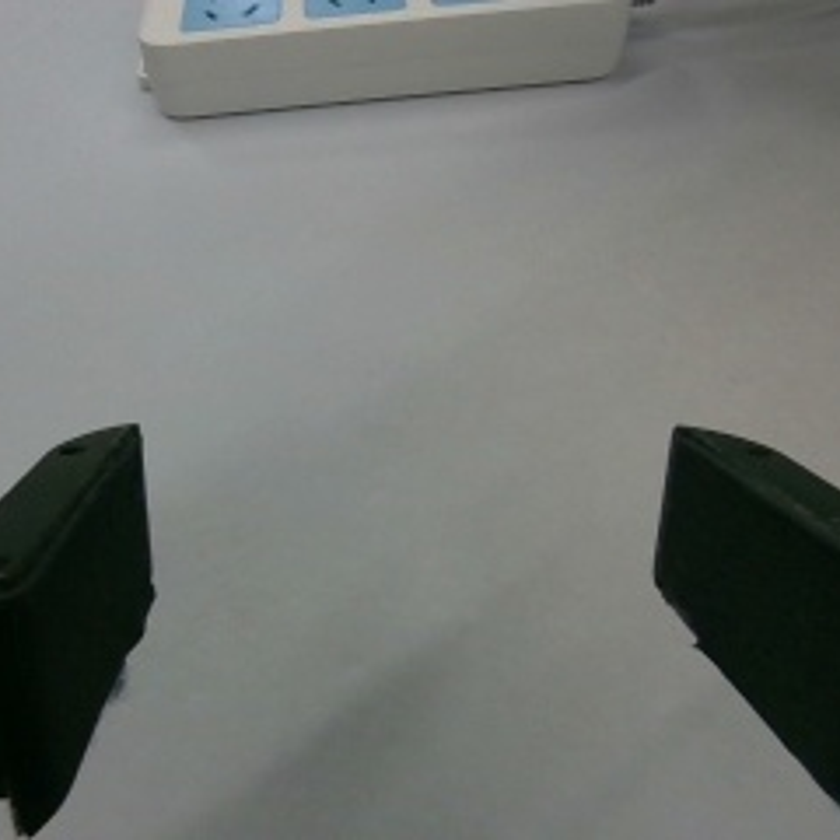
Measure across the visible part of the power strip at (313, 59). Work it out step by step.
Physical size ≈ 16.2 cm
Opposite edges: (141, 59), (617, 59)
Apparent size = 617 − 141 = 476 px
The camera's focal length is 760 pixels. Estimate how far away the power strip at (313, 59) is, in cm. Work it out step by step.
Distance from the camera = focal length × physical size / apparent size = 760 × 16.2 / 476 = 25.9 cm
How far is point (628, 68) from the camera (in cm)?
27.2
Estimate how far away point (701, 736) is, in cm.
13.5
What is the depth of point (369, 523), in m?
0.167
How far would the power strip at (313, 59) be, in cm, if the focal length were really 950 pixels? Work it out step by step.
Distance from the camera = focal length × physical size / apparent size = 950 × 16.2 / 476 = 32.3 cm
